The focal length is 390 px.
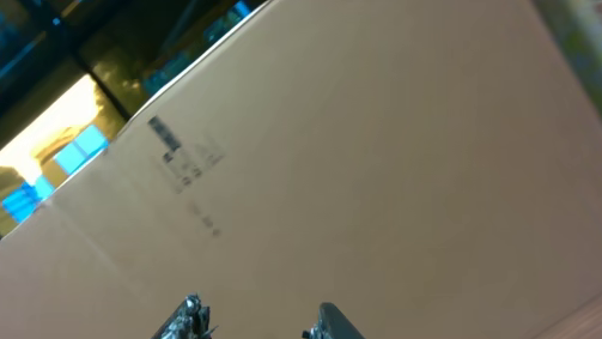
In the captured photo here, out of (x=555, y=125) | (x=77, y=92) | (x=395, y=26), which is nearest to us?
(x=395, y=26)

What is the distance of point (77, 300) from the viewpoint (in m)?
0.683

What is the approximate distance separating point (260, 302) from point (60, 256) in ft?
1.232

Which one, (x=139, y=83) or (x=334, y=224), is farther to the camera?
(x=139, y=83)

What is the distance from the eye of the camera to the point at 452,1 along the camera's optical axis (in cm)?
63.6

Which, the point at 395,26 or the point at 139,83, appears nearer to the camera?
the point at 395,26

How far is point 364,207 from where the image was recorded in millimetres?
685

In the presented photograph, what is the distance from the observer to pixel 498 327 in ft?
2.402

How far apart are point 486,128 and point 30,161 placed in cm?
295.8

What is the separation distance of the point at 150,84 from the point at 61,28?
67.6 centimetres

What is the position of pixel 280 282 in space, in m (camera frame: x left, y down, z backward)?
(0.038, 0.203, -0.697)

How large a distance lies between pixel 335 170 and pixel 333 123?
0.260 ft

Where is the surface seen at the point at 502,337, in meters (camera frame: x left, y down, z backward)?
(-0.367, 0.308, -0.735)

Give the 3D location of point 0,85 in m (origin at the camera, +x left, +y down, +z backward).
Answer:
(2.060, -0.578, -2.488)

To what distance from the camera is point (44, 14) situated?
2437mm

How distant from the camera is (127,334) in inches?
27.47

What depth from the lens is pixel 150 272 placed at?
68.2 centimetres

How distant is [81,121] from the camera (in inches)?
102.64

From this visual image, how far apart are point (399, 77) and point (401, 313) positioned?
1.370 feet

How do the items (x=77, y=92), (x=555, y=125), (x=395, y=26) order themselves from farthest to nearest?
(x=77, y=92) → (x=555, y=125) → (x=395, y=26)

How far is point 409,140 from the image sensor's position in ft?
2.201

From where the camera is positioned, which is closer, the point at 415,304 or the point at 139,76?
the point at 415,304

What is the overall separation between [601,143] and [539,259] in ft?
0.720
